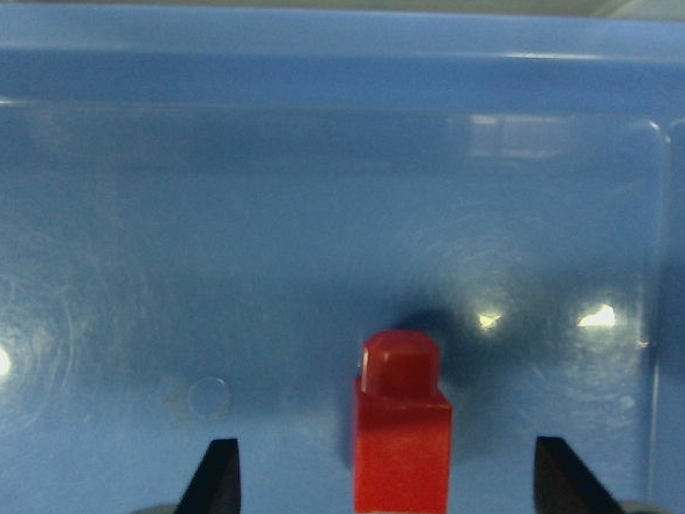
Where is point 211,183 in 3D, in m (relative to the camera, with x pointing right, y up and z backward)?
(-0.048, 0.027, -0.198)

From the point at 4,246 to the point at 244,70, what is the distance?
0.11m

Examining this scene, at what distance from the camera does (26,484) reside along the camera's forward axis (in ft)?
0.67

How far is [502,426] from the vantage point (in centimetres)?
20.8

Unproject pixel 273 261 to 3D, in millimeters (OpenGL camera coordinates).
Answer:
(-26, -2, -201)

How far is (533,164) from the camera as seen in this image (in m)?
0.20

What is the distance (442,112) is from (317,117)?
46 mm

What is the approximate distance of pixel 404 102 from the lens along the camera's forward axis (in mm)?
194

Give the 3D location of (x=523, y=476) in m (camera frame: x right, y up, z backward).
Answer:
(0.071, -0.086, -0.210)

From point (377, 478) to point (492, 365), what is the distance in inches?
2.53

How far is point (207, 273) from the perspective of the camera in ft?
0.66

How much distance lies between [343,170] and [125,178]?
80mm

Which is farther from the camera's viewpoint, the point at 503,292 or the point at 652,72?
the point at 503,292

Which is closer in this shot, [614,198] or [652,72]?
[652,72]

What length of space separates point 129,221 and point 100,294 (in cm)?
2.9

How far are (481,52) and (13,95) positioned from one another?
0.530 feet

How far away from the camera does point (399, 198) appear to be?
201mm

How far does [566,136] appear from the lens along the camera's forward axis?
0.657ft

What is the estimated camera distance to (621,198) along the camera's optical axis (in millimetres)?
203

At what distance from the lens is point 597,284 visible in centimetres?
20.5
